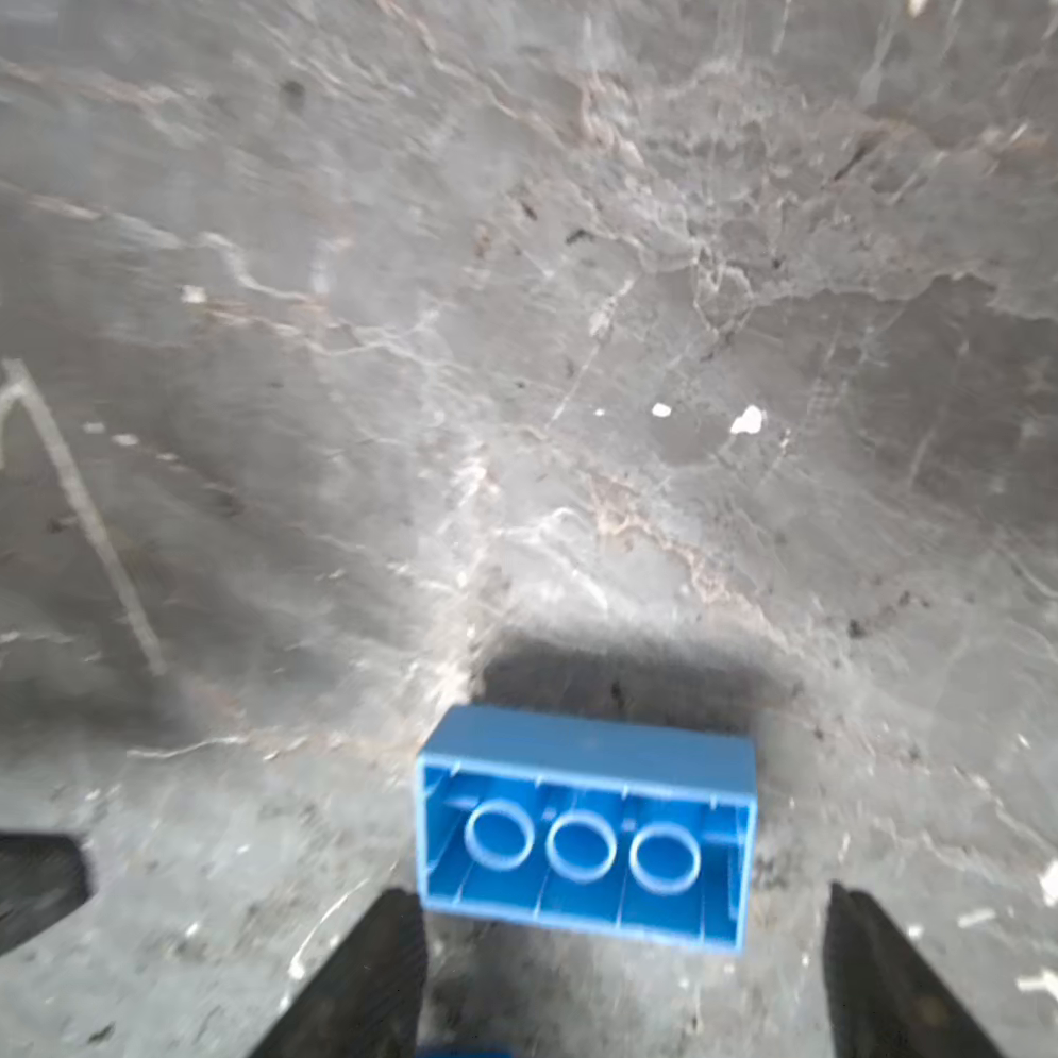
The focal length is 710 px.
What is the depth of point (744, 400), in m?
0.132
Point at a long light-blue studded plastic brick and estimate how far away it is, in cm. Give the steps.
Pixel: (582, 824)
Opposite edges: (416, 802), (750, 847)
Size in pixels = √((750 − 416)² + (847 − 802)²) = 337 px
Real size ≈ 6.2 cm
Distance from the camera = focal length × real size ÷ size in pixels = 710 × 6.2 ÷ 337 = 13.1 cm
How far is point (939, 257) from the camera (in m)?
0.123
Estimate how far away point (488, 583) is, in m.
0.148
